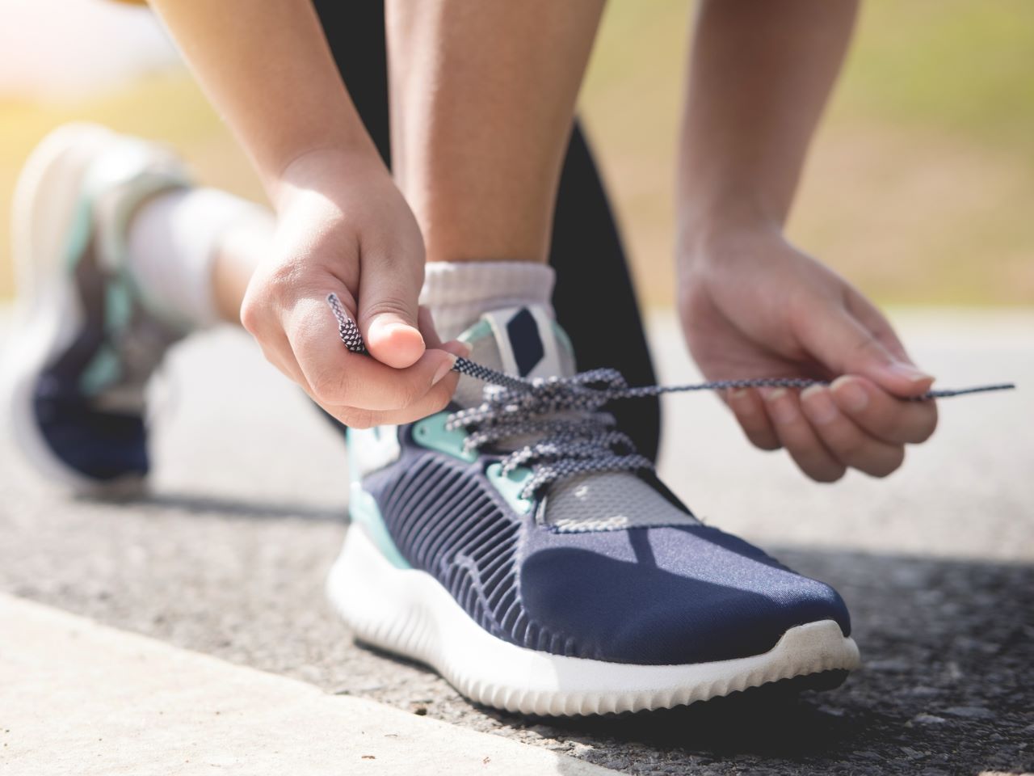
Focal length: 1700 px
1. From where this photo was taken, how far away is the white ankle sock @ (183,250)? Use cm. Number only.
109.6
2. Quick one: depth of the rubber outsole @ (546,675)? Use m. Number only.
0.670
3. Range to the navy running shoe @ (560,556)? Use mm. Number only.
694
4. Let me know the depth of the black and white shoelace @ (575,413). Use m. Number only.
0.764
